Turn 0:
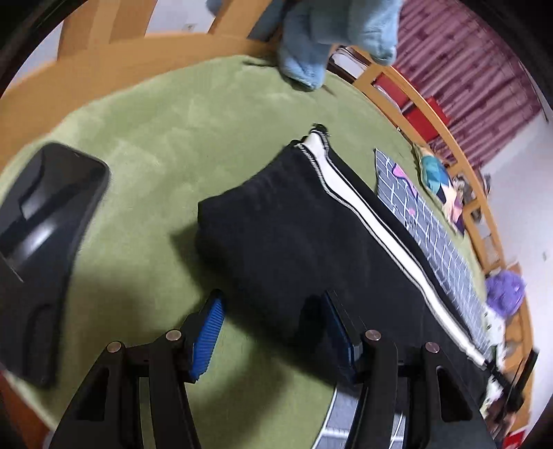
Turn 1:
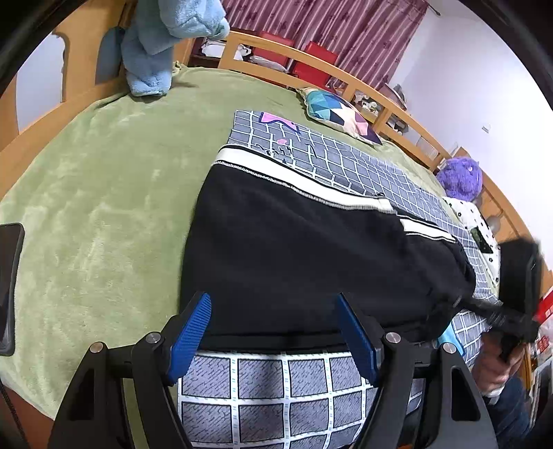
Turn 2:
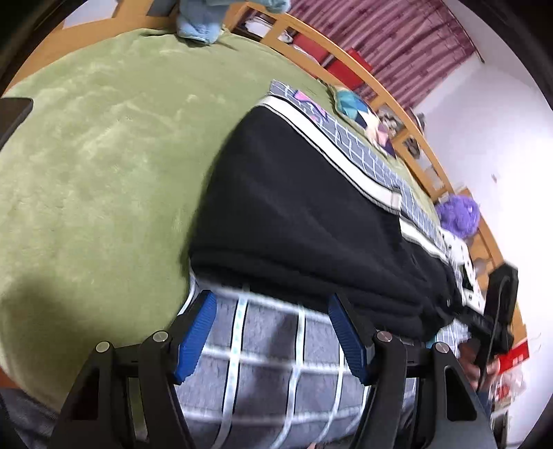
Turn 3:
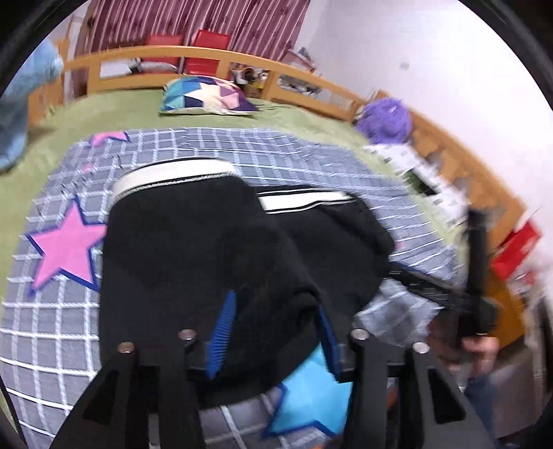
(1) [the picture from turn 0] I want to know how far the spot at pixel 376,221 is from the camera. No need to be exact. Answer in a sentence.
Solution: From where the picture was taken, the spot at pixel 376,221 is about 9 inches away.
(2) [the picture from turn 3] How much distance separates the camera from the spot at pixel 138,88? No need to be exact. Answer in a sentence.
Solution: Along the camera's viewing axis, the spot at pixel 138,88 is 26 inches out.
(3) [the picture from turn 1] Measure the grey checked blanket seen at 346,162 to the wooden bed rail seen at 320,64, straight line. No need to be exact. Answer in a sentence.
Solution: A string stretched from the grey checked blanket seen at 346,162 to the wooden bed rail seen at 320,64 would measure 29 inches.
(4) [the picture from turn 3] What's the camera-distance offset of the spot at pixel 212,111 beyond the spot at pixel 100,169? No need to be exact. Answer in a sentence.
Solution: The range offset of the spot at pixel 212,111 beyond the spot at pixel 100,169 is 13 inches.
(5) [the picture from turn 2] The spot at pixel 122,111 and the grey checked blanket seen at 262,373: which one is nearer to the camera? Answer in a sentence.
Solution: Checking the spot at pixel 122,111 against the grey checked blanket seen at 262,373, the one with less depth is the grey checked blanket seen at 262,373.
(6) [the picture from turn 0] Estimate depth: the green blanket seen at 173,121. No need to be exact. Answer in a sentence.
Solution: The green blanket seen at 173,121 appears at a camera distance of 6 inches.
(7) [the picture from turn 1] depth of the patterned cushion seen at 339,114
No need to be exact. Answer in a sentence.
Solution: In camera coordinates, the patterned cushion seen at 339,114 has a depth of 27 inches.
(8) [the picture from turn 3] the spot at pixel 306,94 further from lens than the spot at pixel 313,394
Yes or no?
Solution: Yes
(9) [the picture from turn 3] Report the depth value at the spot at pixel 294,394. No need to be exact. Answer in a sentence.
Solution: The camera is separated from the spot at pixel 294,394 by 7 inches.
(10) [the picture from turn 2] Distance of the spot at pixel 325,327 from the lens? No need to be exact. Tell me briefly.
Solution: The spot at pixel 325,327 sits 6 inches from the camera.
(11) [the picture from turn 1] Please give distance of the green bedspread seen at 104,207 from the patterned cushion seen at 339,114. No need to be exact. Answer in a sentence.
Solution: The real-world distance between the green bedspread seen at 104,207 and the patterned cushion seen at 339,114 is approximately 32 inches.
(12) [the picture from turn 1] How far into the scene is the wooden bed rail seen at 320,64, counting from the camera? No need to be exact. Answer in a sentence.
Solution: From the lens, the wooden bed rail seen at 320,64 is about 30 inches away.
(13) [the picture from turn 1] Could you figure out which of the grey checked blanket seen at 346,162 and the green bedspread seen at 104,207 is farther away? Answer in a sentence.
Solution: Between the grey checked blanket seen at 346,162 and the green bedspread seen at 104,207, the object deeper in the scene is the grey checked blanket.
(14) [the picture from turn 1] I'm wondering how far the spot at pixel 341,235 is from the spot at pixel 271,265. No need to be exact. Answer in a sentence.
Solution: The distance separating the spot at pixel 271,265 and the spot at pixel 341,235 is roughly 4 inches.
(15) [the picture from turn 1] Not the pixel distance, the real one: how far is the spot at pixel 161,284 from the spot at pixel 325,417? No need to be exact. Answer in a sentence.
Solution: The estimated distance from the spot at pixel 325,417 to the spot at pixel 161,284 is 7 inches.
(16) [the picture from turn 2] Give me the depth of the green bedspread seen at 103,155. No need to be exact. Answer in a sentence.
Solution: Looking through the camera, the green bedspread seen at 103,155 is about 4 inches away.
